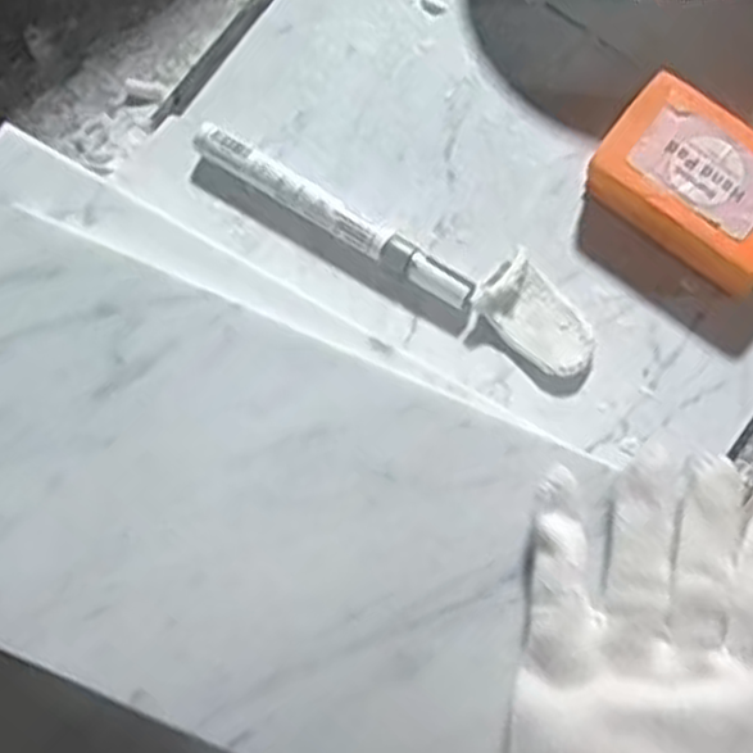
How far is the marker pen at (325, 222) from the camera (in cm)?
45.5
